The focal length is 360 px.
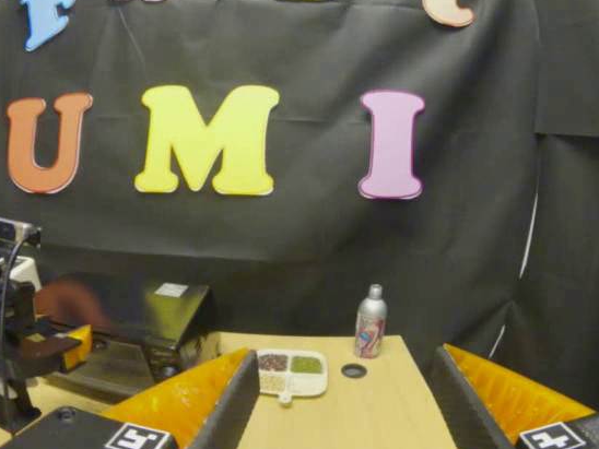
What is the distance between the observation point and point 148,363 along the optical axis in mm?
446

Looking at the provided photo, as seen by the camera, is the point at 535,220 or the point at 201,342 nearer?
the point at 201,342

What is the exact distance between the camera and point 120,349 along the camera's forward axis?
46.1 cm

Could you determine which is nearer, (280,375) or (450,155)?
(280,375)

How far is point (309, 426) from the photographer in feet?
1.635

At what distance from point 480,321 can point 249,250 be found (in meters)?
0.714

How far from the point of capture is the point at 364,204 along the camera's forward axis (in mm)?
848

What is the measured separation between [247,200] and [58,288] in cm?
50.6

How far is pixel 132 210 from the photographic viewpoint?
0.820 metres

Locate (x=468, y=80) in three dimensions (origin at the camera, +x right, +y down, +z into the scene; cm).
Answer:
(45.1, -45.2, 79.3)

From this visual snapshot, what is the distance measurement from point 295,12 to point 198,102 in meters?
0.384

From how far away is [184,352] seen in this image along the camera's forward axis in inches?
18.37

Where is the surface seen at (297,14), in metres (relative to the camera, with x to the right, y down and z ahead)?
(-0.024, -0.642, 0.783)

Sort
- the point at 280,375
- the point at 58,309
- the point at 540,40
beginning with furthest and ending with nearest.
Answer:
the point at 540,40, the point at 280,375, the point at 58,309

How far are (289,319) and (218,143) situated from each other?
544mm

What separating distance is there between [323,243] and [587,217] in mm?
680

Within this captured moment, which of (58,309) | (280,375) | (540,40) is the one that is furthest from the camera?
(540,40)

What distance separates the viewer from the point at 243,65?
80.4 centimetres

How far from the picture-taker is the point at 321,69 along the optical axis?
81.0 centimetres

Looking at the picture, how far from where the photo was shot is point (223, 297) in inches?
34.60

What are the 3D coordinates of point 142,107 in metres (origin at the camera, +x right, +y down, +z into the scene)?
(-0.411, -0.333, 0.782)

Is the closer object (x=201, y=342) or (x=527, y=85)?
(x=201, y=342)

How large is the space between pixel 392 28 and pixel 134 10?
735 mm
